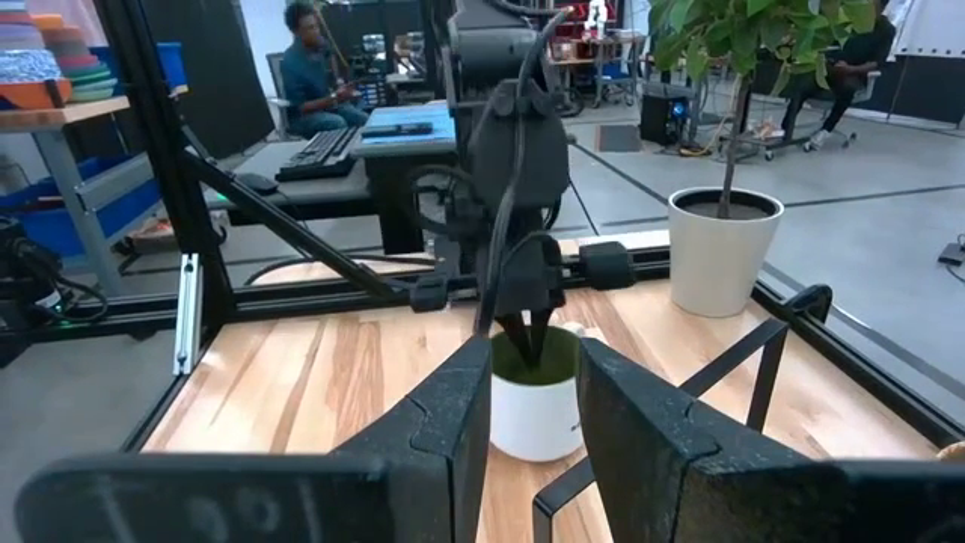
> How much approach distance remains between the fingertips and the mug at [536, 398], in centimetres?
22.7 centimetres in the pointing direction.
